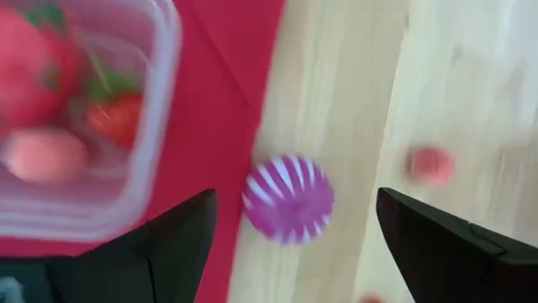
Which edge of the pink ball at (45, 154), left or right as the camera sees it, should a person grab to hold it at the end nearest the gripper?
right
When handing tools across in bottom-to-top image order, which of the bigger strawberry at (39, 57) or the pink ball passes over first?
the pink ball
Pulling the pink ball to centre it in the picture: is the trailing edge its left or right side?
left
